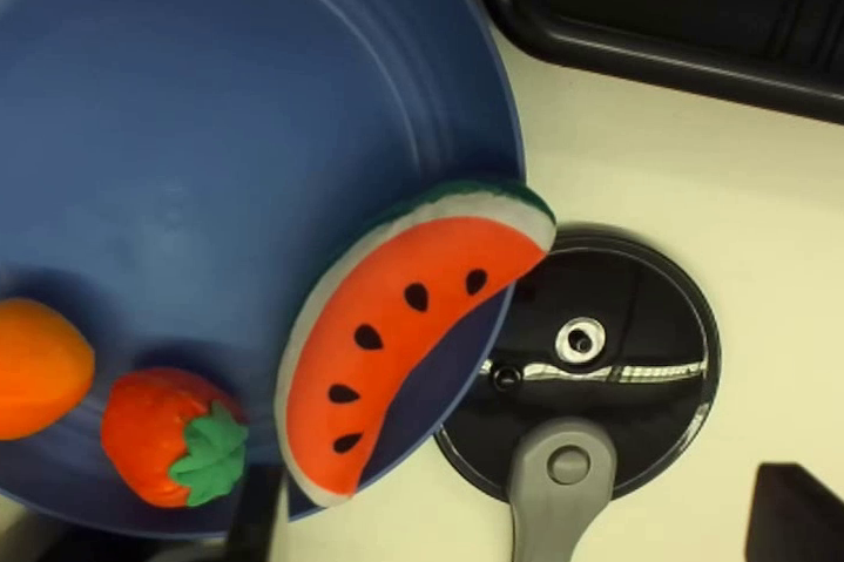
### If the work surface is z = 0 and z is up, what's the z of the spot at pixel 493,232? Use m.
roughly 0.061 m

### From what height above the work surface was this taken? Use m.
roughly 0.335 m

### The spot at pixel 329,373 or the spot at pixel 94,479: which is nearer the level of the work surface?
the spot at pixel 94,479

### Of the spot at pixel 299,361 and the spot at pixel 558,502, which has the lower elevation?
the spot at pixel 558,502

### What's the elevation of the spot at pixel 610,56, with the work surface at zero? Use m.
roughly 0.025 m

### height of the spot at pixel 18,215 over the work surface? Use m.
roughly 0.000 m

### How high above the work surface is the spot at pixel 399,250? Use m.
roughly 0.058 m

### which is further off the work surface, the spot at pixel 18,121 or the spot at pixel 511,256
the spot at pixel 511,256

